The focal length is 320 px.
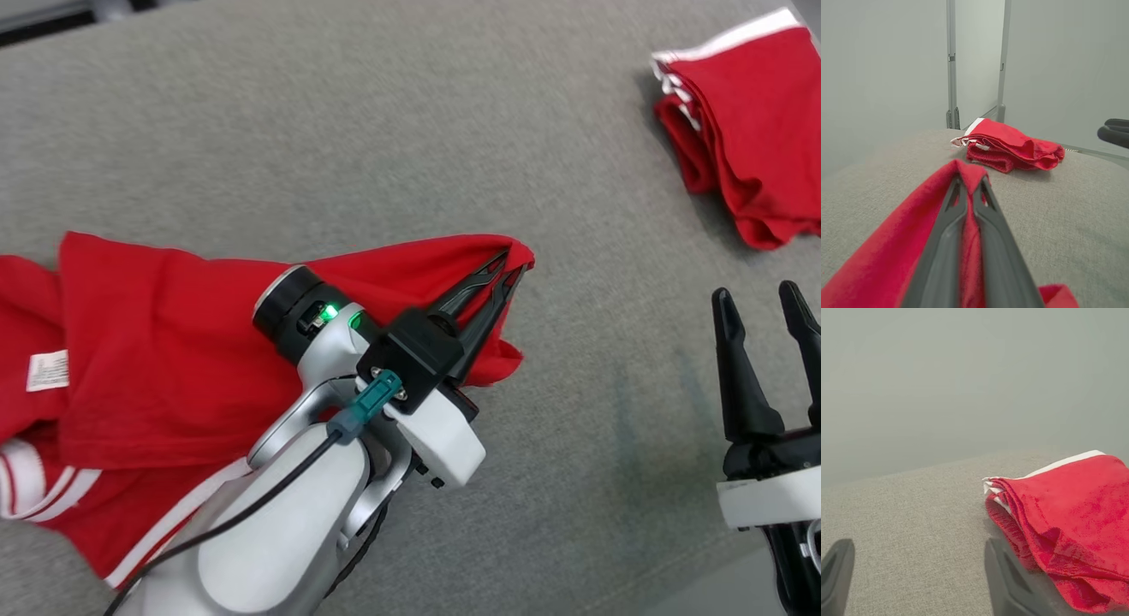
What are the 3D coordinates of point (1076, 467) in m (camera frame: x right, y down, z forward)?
(0.092, 0.007, 0.326)

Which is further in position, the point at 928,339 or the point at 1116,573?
the point at 928,339

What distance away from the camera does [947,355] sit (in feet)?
2.323

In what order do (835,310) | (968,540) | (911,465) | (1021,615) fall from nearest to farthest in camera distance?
(1021,615) < (968,540) < (835,310) < (911,465)

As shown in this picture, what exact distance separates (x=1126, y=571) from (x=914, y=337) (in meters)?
0.597

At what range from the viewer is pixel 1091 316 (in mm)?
773

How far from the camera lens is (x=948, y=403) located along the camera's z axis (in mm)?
748

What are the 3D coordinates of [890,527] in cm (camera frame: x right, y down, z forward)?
(-8.4, 6.3, 30.5)

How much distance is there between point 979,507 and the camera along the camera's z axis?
0.339 metres

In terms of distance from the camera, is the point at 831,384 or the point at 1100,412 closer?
the point at 831,384

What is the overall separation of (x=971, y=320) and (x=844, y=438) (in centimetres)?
35.5

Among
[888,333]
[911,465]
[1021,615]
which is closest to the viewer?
[1021,615]

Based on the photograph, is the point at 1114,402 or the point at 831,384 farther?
the point at 1114,402

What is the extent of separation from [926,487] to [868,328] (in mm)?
402

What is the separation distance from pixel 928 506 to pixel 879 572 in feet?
0.365

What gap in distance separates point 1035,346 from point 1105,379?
201 millimetres

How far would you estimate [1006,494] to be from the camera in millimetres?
268

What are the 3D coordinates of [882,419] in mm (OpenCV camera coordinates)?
(-205, -94, 710)

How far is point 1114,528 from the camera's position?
0.254 m

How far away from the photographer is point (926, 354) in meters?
0.691

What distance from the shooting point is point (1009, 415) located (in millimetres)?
809

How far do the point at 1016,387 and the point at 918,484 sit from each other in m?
0.457

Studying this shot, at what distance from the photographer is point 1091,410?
0.875 meters
